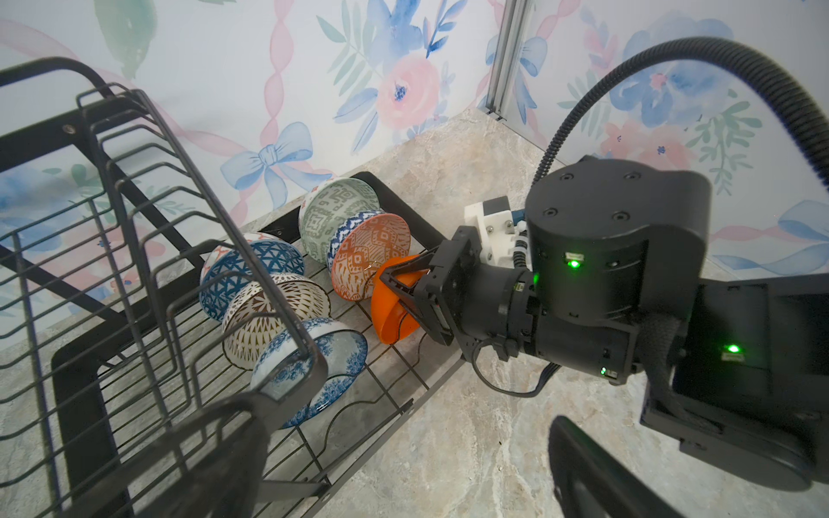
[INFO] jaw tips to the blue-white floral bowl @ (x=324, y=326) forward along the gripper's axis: 15.9 cm
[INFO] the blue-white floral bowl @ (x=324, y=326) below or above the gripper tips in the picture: above
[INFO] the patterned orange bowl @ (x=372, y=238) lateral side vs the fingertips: left
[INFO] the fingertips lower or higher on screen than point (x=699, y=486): higher
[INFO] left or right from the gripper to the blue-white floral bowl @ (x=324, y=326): left
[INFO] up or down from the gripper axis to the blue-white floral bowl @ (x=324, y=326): down
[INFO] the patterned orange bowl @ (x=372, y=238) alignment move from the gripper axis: left: 4.0 cm, then down: 4.6 cm
